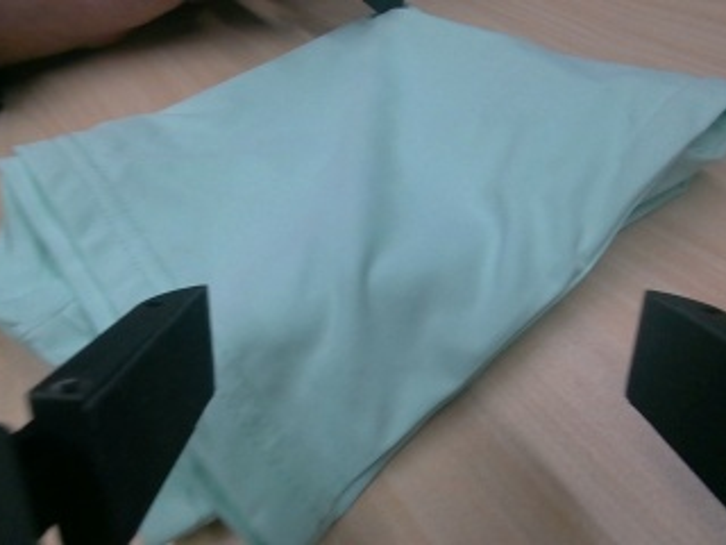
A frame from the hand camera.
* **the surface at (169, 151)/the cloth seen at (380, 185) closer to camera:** The cloth seen at (380, 185).
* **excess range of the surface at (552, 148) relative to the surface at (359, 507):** 5.3 centimetres.
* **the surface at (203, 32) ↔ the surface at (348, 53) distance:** 9.1 centimetres.
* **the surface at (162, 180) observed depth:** 18.7 centimetres.
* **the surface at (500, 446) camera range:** 11.8 centimetres.
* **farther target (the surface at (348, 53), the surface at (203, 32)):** The surface at (203, 32).
